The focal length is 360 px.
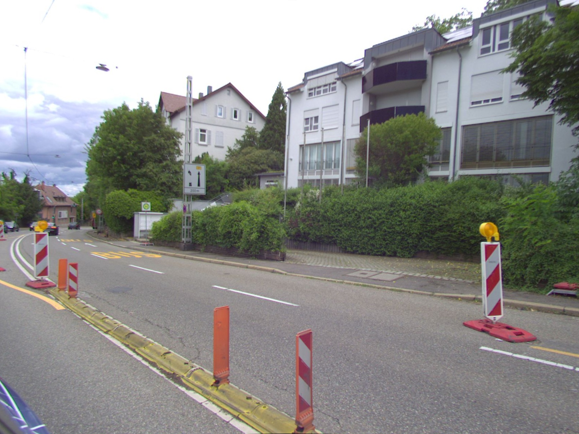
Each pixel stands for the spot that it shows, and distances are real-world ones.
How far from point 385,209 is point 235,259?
683cm

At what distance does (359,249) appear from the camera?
17003 millimetres

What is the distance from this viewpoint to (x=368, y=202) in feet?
54.9

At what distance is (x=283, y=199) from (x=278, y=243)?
8.42 meters

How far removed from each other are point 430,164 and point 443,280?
11.0 metres

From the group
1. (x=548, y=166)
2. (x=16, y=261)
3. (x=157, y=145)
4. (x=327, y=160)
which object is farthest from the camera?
(x=157, y=145)

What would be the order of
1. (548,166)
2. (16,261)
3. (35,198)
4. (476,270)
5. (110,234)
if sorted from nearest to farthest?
(476,270)
(16,261)
(548,166)
(110,234)
(35,198)

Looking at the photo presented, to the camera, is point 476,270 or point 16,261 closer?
point 476,270

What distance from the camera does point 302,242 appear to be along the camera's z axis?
20180 mm

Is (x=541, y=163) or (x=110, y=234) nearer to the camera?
(x=541, y=163)

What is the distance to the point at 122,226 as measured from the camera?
104 ft

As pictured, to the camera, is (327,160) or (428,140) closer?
(428,140)

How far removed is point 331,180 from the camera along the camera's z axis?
28726mm

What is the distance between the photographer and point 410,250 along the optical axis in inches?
609

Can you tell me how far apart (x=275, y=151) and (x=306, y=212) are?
22.1 meters

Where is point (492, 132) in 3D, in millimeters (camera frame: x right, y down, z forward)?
(11419, -4620, 20092)

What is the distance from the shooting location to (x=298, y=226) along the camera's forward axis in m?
20.1

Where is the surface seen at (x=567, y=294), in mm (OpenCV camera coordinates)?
(5607, 1517, 7197)

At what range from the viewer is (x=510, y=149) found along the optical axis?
19.5 metres

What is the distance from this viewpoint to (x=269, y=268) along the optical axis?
1245cm

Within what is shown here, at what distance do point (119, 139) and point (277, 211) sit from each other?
23.9m

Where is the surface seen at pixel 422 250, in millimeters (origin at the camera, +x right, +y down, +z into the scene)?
(5515, 1351, 14915)

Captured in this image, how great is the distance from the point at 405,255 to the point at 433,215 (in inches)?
84.1
